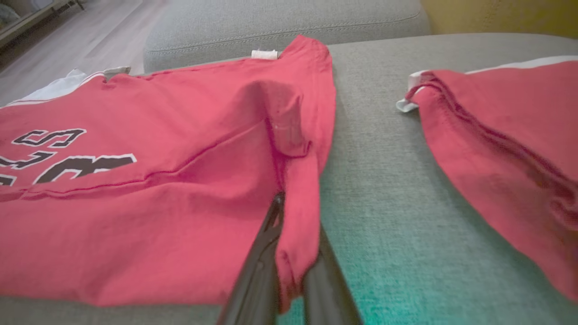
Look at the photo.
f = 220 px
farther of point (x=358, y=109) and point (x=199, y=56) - Point (x=199, y=56).
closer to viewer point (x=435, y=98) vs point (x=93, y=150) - Point (x=435, y=98).
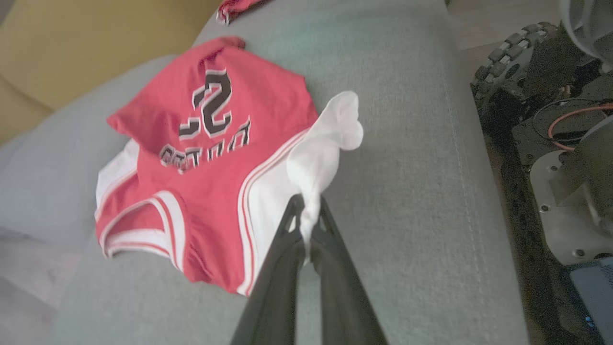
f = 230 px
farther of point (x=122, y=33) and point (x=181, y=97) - Point (x=122, y=33).
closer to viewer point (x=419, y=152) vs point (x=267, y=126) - Point (x=419, y=152).
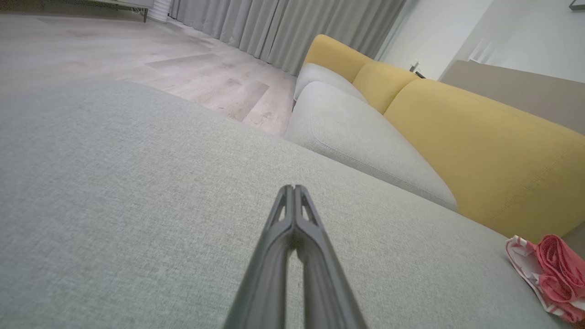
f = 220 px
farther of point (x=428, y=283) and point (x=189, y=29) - Point (x=189, y=29).
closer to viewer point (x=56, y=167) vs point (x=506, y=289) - Point (x=56, y=167).
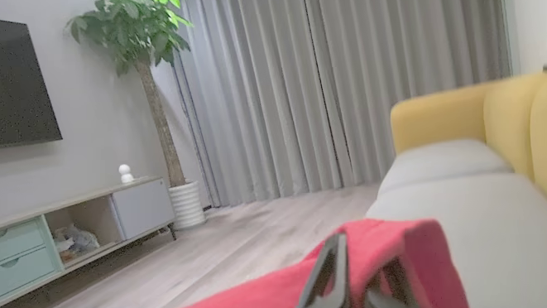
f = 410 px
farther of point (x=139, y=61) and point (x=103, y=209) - Point (x=139, y=61).
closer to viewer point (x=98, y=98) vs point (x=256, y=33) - Point (x=98, y=98).
